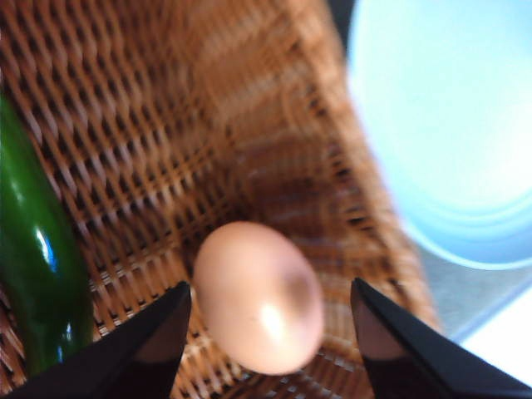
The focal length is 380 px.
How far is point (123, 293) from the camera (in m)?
0.145
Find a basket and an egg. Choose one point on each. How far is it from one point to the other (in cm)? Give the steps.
Basket: at (207, 125), depth ≈ 15.6 cm
Egg: at (258, 296), depth ≈ 12.7 cm
Gap across the image ≈ 6.7 cm
Depth gap = 15.6 - 12.7 = 2.9 cm
Distance = √(gap across the image² + depth gap²) = √(6.7² + 2.9²) = 7.3 cm
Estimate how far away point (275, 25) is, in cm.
12.2
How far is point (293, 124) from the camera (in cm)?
13.3
